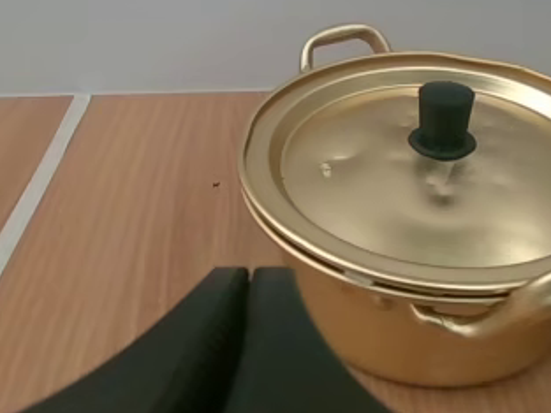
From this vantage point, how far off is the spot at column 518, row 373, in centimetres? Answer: 28.4 centimetres.
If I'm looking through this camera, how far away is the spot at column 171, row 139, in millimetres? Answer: 444 millimetres.
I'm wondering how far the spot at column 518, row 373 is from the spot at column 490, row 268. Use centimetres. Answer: 7.9 centimetres.
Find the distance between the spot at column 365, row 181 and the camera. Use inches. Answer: 10.6 inches.
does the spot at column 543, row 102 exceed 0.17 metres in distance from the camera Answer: Yes.
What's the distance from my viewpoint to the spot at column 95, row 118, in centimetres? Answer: 46.9 centimetres.
